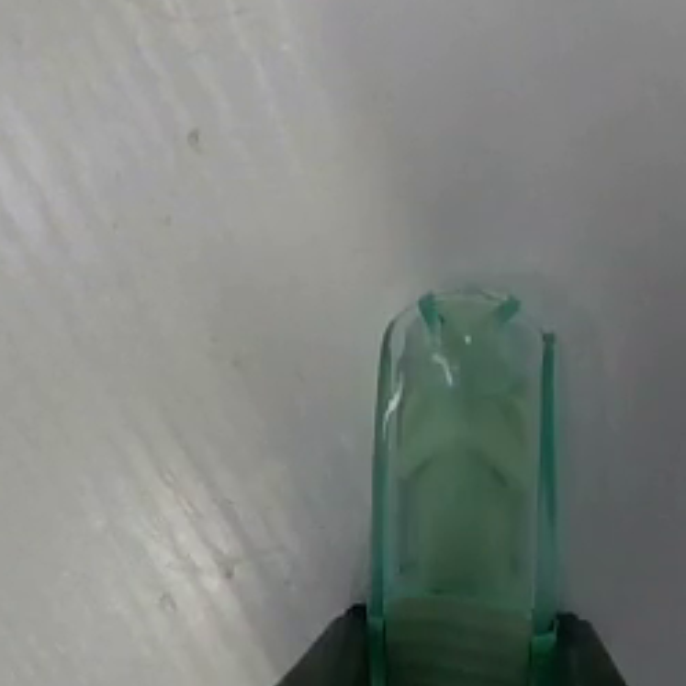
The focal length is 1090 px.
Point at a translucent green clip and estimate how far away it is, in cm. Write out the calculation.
Pixel: (461, 607)
Edge pixels: (373, 585), (555, 590)
Apparent size = sqrt((555 - 373)**2 + (590 - 585)**2) = 182 px
Physical size ~ 2.3 cm
Distance = focal length * physical size / apparent size = 1090 * 2.3 / 182 = 13.8 cm
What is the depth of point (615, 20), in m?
0.11
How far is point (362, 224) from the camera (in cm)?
12.4
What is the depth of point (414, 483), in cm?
13.1
